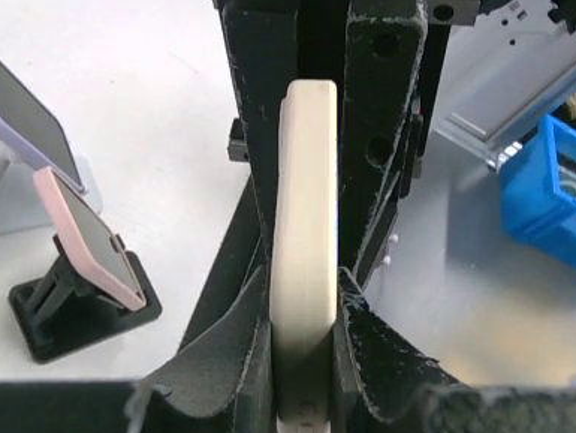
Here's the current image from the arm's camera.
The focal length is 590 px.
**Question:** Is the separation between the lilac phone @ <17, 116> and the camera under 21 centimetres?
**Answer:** No.

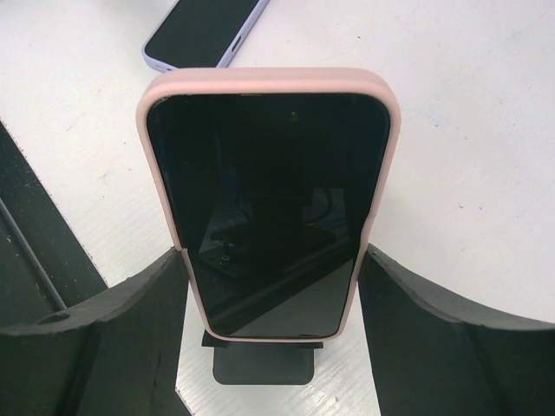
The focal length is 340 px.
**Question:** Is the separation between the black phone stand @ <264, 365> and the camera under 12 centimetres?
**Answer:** No.

